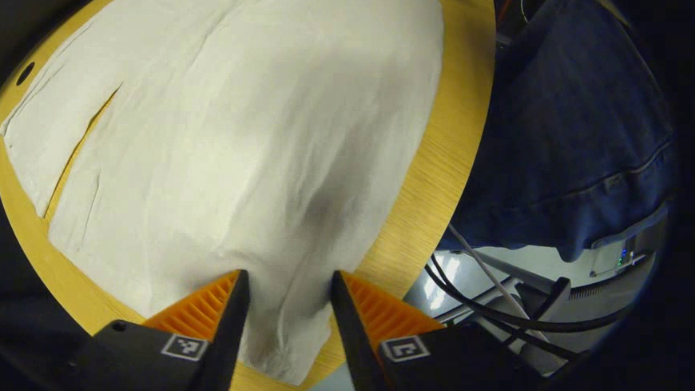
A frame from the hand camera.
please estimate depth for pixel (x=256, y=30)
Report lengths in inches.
around 6.4 inches
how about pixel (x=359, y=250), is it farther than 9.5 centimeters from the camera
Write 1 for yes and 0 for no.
1
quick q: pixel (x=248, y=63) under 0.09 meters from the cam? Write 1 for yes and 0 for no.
0
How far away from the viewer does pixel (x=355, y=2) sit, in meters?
around 0.185 meters
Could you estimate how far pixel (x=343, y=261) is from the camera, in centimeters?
around 14.6 centimeters
